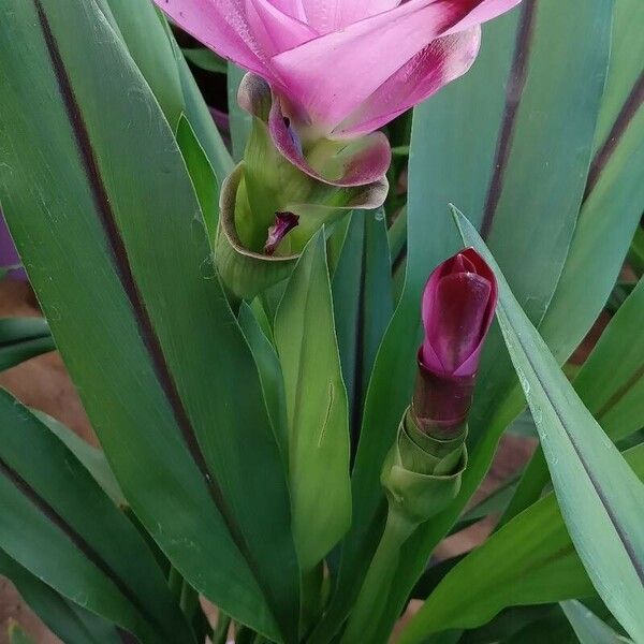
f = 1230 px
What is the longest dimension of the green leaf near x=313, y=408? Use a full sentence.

The true length of the green leaf near x=313, y=408, not its pixel size, is 14.6 centimeters.

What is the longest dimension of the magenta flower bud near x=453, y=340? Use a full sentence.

The true length of the magenta flower bud near x=453, y=340, not its pixel size, is 7.4 centimeters.

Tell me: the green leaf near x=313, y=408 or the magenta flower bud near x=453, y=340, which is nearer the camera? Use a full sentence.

Of the green leaf near x=313, y=408 and the magenta flower bud near x=453, y=340, the camera is closer to the magenta flower bud.

